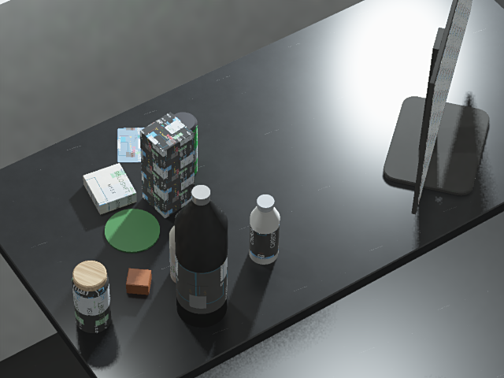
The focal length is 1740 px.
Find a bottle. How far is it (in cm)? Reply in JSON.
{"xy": [201, 260], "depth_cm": 285.9}
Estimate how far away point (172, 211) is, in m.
3.161
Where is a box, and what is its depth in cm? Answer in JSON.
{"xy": [167, 164], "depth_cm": 305.1}
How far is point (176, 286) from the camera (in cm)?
296.4
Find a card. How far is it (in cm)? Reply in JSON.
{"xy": [128, 145], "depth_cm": 327.0}
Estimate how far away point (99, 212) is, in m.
3.158
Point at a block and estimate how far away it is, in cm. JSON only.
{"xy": [138, 281], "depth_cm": 303.1}
